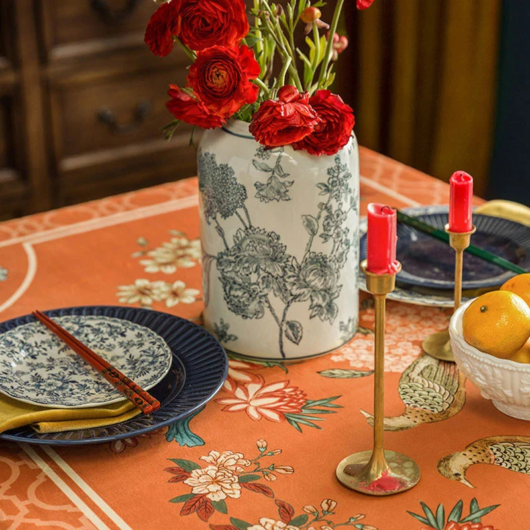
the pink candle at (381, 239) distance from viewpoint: 1.16m
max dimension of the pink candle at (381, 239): 0.06m
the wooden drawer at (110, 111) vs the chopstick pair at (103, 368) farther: The wooden drawer
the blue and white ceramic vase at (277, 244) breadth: 0.17m
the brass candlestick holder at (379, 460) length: 0.22m
